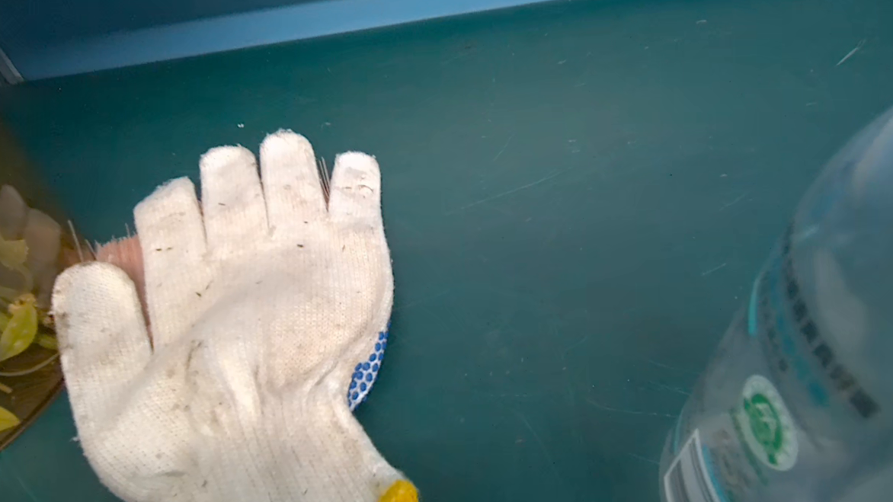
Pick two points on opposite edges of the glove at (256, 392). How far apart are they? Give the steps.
Physical size: about 10.4 cm
Edges: (74, 415), (374, 378)
Size in pixels = sqrt((374 - 74)^2 + (415 - 378)^2) = 302 px
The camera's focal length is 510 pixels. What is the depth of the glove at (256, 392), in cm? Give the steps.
Depth = focal length * physical size / size in pixels = 510 * 10.4 / 302 = 17.6 cm
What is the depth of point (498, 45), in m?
0.336
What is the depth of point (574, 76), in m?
0.304
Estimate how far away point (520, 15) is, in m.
0.360
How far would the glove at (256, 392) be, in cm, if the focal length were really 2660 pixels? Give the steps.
Depth = focal length * physical size / size in pixels = 2660 * 10.4 / 302 = 91.6 cm
